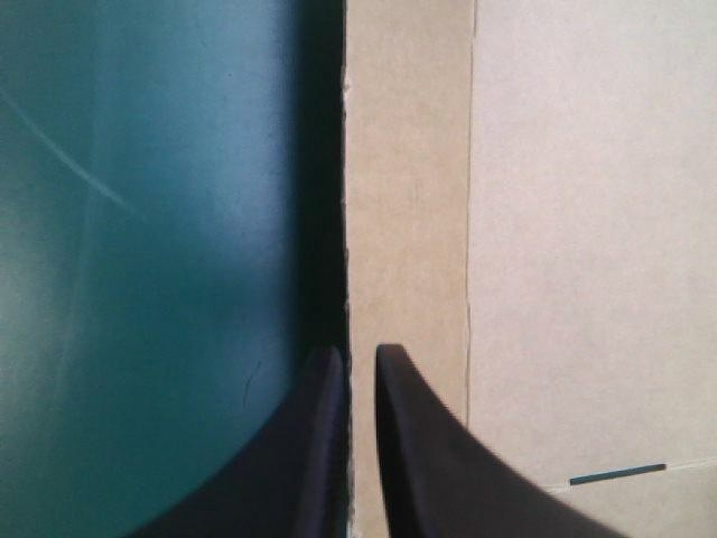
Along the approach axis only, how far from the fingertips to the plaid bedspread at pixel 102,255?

Not visible.

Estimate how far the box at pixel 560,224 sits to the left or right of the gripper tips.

Right by 0.103 m.

